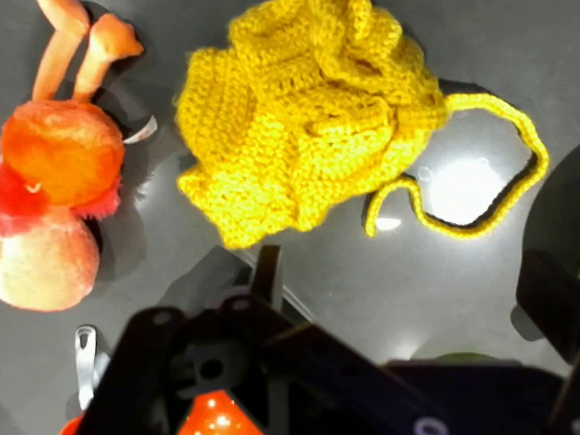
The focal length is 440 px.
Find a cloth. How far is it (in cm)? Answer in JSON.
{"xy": [308, 121], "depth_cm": 27.5}
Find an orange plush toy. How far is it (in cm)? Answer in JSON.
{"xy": [58, 151], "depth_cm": 28.1}
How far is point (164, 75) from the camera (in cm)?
33.2
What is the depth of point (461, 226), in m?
0.342
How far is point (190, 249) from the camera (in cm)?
37.8
